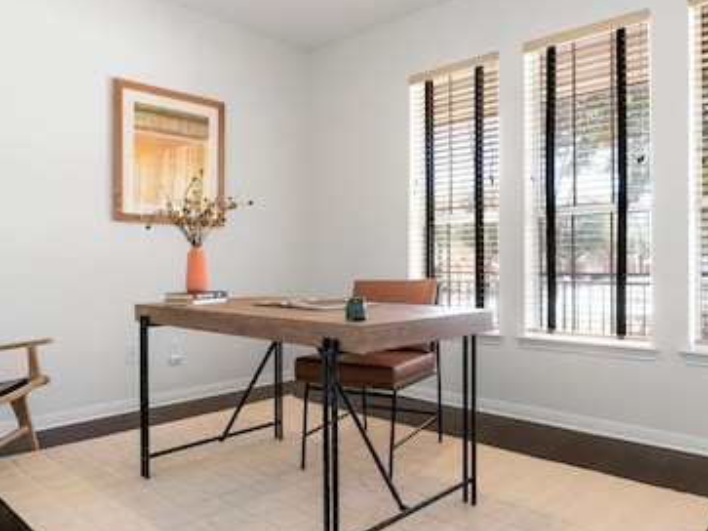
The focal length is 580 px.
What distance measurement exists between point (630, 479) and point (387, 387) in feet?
3.98

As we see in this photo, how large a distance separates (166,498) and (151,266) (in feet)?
6.52

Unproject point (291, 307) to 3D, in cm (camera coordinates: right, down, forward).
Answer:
(-26, 18, 251)

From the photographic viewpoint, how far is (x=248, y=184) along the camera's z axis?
476cm

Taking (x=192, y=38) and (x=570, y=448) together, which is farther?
(x=192, y=38)

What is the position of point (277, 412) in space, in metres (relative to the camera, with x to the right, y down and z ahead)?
(-0.42, 0.83, 3.36)

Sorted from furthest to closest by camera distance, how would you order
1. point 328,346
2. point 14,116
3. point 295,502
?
point 14,116 → point 295,502 → point 328,346

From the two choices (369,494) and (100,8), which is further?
(100,8)

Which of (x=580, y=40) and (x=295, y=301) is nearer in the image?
(x=295, y=301)

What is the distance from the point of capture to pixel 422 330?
6.47 ft

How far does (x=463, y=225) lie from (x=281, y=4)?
207 cm

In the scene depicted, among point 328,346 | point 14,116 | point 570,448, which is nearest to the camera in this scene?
point 328,346

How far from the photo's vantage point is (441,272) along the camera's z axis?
14.0 feet

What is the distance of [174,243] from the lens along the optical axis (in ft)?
14.2

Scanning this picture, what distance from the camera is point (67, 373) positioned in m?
3.79

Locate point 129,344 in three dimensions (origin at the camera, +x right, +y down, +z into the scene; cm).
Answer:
(-148, 52, 405)

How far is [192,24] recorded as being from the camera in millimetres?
4392

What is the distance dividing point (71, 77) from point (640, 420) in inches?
157

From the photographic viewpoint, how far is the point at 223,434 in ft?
10.9

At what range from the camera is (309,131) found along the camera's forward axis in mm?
5191

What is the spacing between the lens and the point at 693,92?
9.62 ft

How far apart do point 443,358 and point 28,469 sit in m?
2.49

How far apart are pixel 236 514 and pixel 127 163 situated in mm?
2562
